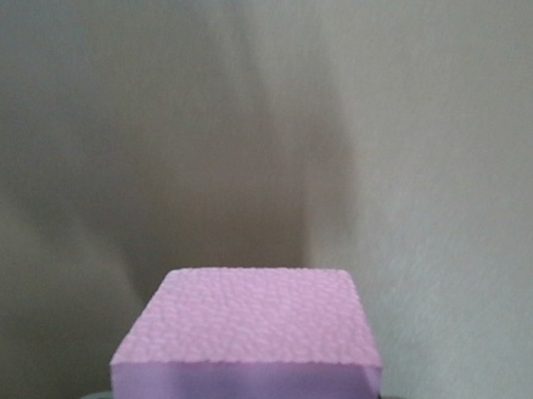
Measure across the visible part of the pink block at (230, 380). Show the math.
Real size ≈ 5.9 cm
Endpoints: (112, 380), (379, 380)
Size in the image = 379 - 112 = 267 px
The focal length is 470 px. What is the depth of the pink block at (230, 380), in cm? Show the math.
Depth = focal length × real size / size in the image = 470 × 5.9 / 267 = 10.4 cm
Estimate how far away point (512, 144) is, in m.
0.182
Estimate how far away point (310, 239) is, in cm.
19.2
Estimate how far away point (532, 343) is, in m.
0.204
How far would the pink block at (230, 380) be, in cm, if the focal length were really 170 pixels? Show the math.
Depth = focal length × real size / size in the image = 170 × 5.9 / 267 = 3.8 cm
